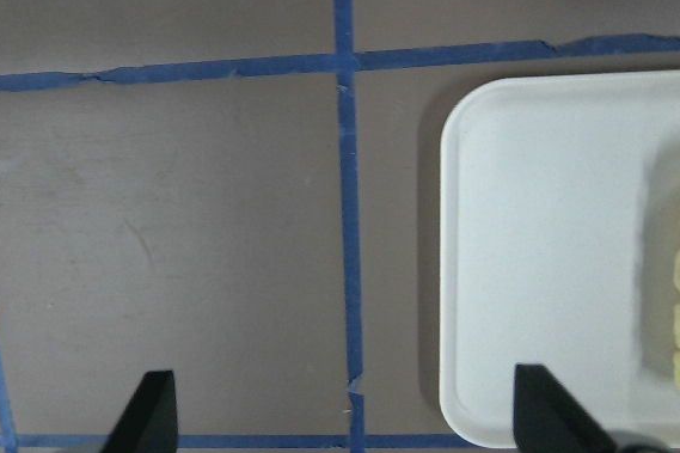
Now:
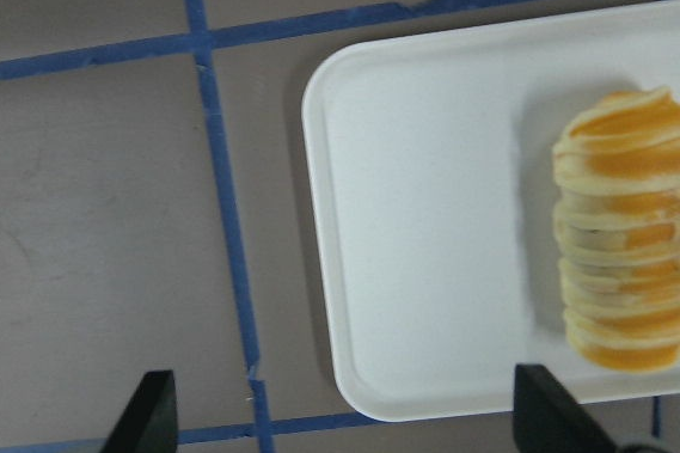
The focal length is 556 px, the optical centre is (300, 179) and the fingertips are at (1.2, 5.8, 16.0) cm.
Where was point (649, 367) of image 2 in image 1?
out of view
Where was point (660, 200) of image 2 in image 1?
out of view
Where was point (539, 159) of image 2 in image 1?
[666, 205]
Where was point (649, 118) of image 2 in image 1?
out of view
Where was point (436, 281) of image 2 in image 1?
[549, 315]
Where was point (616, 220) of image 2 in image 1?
out of view
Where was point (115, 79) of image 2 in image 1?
[256, 92]
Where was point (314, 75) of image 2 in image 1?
[458, 105]
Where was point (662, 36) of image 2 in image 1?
out of view
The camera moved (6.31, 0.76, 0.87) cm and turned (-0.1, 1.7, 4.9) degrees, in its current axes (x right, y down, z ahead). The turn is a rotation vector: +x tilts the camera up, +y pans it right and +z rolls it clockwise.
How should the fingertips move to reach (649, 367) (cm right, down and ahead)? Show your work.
In image 1: out of view, so can't triangulate
Depth by eye ~ 26.9 cm
Right of the camera ~ 17.0 cm
Down from the camera ~ 9.2 cm
Offset = (right, down, depth) - fingertips = (17.0, 9.2, 26.9) - (1.2, 5.8, 16.0) = (15.8, 3.4, 10.9) cm
Between the fingers? no
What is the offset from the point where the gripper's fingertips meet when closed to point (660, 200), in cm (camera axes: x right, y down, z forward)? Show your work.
In image 1: out of view, so can't triangulate
Depth by eye ~ 26.1 cm
Right of the camera = (x - centre x) * depth / focal length = (660 - 300) * 26.1 / 556 = 16.9 cm
Down from the camera = (y - centre y) * depth / focal length = (200 - 179) * 26.1 / 556 = 1.0 cm
Offset = (right, down, depth) - fingertips = (16.9, 1.0, 26.1) - (1.2, 5.8, 16.0) = (15.7, -4.8, 10.1) cm
Between the fingers? no
